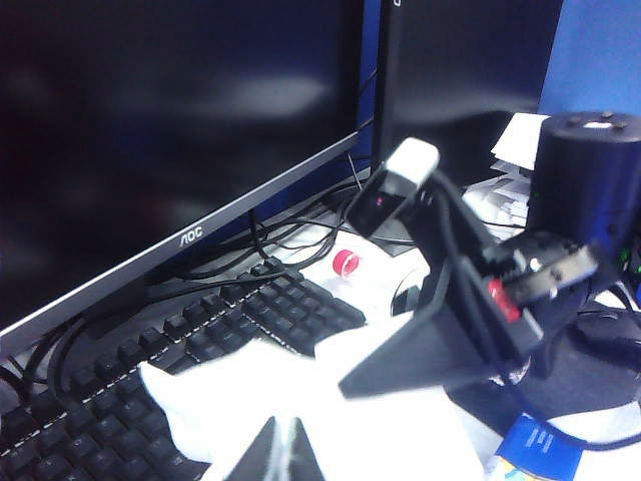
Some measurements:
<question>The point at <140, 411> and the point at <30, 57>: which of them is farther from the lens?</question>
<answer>The point at <140, 411></answer>
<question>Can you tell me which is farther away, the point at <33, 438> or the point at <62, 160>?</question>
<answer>The point at <33, 438></answer>
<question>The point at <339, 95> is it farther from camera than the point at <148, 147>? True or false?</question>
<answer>True</answer>
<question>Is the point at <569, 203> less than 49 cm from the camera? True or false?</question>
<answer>True</answer>
